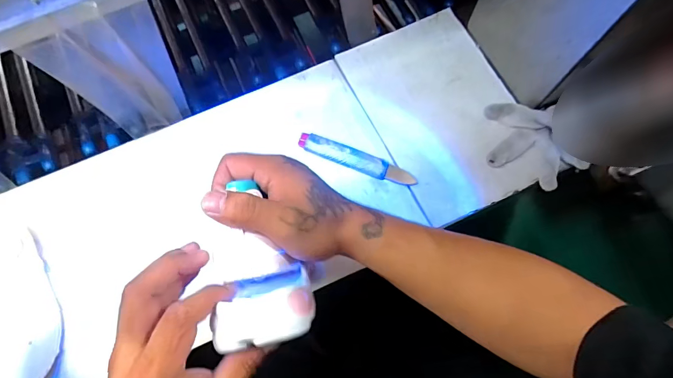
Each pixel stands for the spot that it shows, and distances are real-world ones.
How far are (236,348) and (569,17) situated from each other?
452mm

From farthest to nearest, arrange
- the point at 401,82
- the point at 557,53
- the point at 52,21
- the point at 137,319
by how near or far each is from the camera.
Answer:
the point at 401,82
the point at 557,53
the point at 52,21
the point at 137,319

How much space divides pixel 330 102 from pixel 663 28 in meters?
0.883

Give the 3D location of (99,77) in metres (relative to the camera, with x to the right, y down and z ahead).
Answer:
(-0.273, -0.129, 0.434)

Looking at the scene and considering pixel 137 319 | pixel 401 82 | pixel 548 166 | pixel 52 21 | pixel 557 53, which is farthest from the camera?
pixel 401 82

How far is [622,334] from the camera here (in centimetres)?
26.6

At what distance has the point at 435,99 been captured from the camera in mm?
536

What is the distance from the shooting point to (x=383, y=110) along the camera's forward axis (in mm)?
532

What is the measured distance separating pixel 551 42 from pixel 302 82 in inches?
12.42

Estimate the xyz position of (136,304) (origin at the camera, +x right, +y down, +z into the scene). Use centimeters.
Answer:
(-13.1, 7.6, 24.7)

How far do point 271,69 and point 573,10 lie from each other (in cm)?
41.2

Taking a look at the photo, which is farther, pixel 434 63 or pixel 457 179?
pixel 434 63

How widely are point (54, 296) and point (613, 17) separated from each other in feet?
2.249

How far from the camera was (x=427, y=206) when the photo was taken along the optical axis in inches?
19.31

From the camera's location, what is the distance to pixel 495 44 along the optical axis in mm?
518

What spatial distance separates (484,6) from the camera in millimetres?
514

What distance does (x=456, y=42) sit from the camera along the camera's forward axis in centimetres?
56.3

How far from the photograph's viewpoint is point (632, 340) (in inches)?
10.20

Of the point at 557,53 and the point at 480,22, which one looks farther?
the point at 480,22

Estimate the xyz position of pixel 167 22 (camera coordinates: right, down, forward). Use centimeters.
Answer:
(-28.4, -28.1, 63.6)

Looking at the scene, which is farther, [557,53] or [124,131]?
[124,131]

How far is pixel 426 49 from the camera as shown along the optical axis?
56.1 centimetres

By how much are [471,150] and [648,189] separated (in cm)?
91.4
